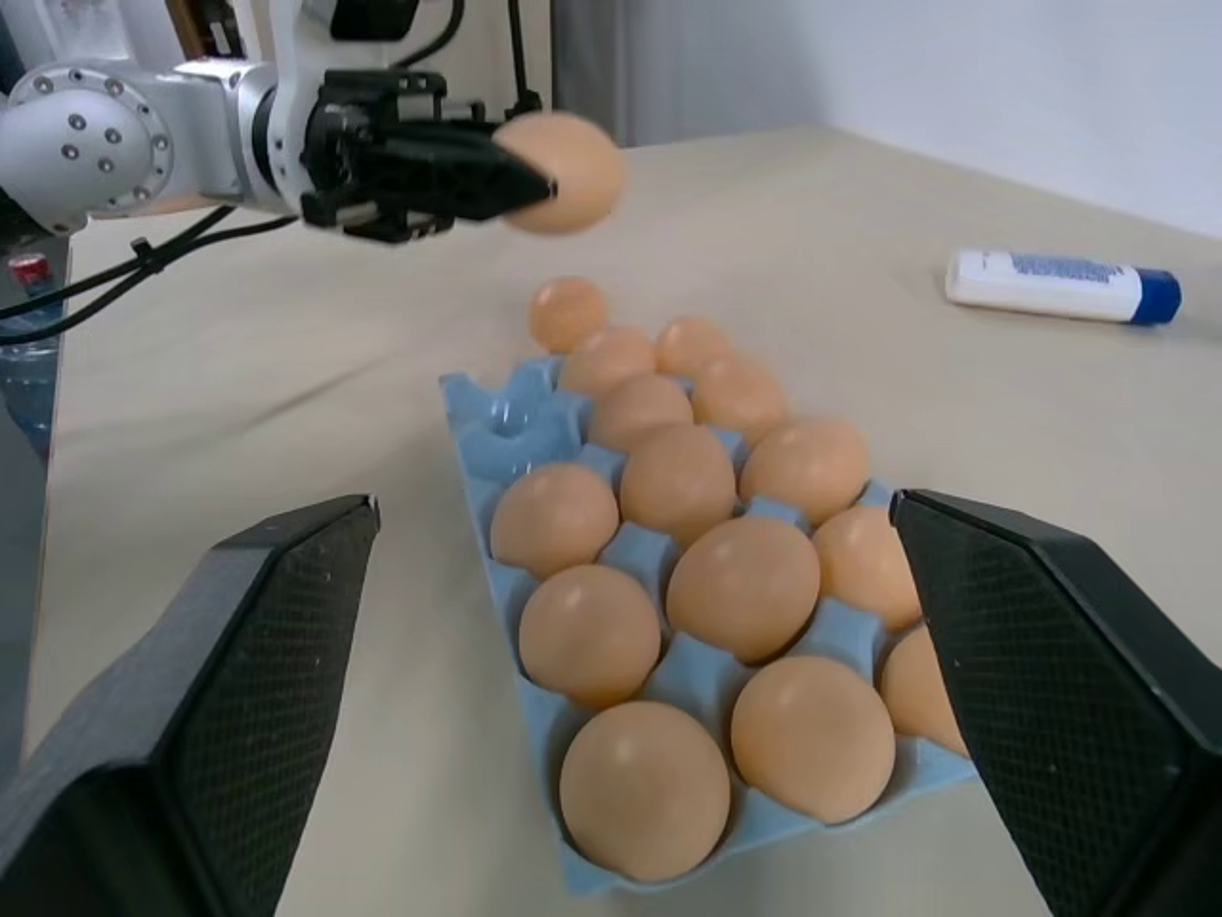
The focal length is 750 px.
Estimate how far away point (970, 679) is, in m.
0.084
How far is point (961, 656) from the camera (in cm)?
8.6
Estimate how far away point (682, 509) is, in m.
0.249
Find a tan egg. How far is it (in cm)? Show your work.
Position in the image: (642, 772)
Endpoints: (567, 752), (724, 830)
Size in pixels = √((724 − 567)² + (830 − 752)²) = 175 px
Real size ≈ 4.1 cm
Depth = focal length × real size ÷ size in pixels = 750 × 4.1 ÷ 175 = 17.6 cm
